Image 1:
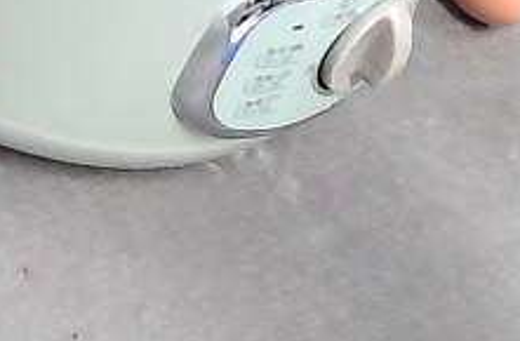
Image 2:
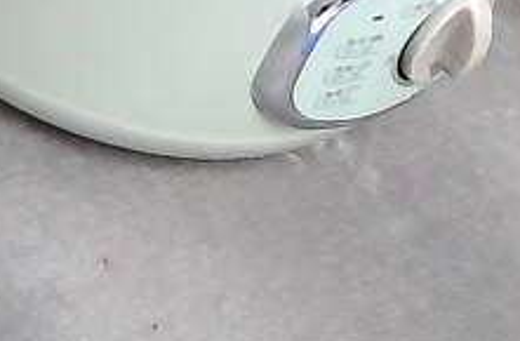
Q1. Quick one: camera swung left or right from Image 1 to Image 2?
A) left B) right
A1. A

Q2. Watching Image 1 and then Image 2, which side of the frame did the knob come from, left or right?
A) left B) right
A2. A

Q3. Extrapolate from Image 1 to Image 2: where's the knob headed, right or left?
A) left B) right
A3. B

